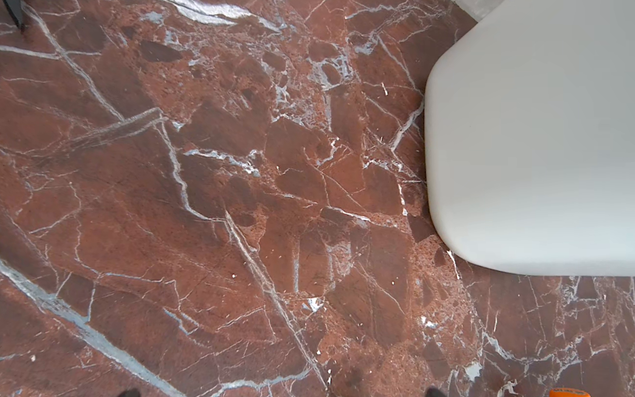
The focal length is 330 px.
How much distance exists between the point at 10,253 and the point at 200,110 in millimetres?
142

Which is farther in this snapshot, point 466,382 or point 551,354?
point 551,354

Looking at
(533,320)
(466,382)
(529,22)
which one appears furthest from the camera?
(533,320)

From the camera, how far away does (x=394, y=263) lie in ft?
0.952

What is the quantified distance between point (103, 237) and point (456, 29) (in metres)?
0.413

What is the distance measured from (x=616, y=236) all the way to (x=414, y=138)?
16.7 cm

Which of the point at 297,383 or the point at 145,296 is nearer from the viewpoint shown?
the point at 145,296

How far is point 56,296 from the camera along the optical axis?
166 millimetres

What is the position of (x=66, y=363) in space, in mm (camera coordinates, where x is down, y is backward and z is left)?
(85, -161, 139)

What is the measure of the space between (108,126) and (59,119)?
0.027m

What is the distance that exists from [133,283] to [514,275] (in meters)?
0.365

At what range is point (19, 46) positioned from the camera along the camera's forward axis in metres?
0.186

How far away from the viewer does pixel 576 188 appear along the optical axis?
0.209 metres

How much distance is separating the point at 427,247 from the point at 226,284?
19.0 cm

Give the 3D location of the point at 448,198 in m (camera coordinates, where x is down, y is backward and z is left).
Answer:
(0.001, -0.288, -0.106)

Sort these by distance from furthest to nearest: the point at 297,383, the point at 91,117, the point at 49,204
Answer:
1. the point at 297,383
2. the point at 91,117
3. the point at 49,204

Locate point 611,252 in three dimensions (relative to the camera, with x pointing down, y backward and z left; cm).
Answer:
(3.2, -21.9, -17.6)

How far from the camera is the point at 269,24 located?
0.922 ft

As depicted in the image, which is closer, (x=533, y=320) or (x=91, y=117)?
(x=91, y=117)

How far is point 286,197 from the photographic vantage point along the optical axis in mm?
253

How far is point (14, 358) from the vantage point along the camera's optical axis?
0.151m

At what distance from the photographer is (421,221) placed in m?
0.316

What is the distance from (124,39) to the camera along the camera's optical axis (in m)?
0.218
